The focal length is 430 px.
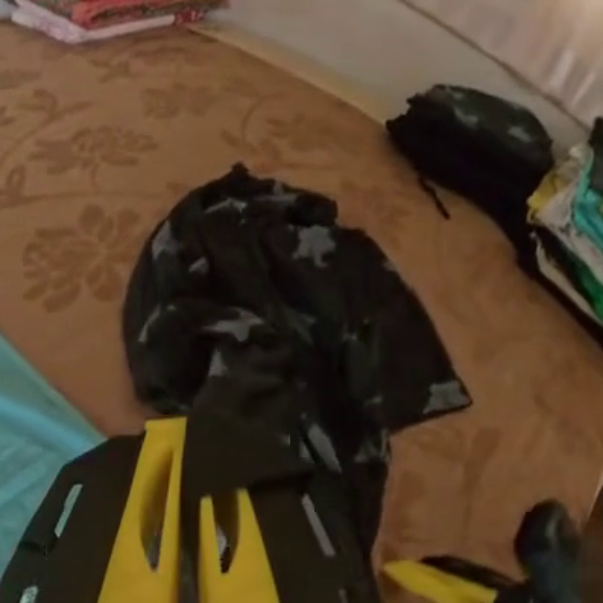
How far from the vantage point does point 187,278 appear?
21.15 inches

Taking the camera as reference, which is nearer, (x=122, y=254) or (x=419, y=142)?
(x=122, y=254)

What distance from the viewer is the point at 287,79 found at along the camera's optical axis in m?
1.131

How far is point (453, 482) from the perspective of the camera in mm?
495

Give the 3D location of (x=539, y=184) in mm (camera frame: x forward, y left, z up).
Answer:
(917, -537, 286)

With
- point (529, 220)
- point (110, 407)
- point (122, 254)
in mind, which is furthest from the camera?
point (529, 220)

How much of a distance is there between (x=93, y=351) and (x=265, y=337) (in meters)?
0.206

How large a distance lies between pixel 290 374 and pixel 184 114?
0.640 meters

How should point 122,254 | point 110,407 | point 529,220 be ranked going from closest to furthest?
point 110,407 → point 122,254 → point 529,220

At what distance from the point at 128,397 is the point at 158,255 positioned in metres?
0.204

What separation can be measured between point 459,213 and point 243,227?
1.676 ft

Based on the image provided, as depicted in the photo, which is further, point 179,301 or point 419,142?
point 419,142

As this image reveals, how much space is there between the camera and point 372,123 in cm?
108.3

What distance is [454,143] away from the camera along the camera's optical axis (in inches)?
36.53

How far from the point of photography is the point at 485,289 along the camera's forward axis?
2.542 feet

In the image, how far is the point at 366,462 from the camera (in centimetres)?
45.9

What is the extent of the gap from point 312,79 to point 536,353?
0.907m

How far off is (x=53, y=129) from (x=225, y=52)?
2.101 ft

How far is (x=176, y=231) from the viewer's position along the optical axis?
0.577 m

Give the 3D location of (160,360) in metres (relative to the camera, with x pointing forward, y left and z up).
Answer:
(0.455, 0.155, -0.062)

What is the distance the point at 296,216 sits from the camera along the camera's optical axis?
68.8 cm

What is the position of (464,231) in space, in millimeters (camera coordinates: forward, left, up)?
(874, -330, 152)

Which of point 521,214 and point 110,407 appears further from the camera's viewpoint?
point 521,214
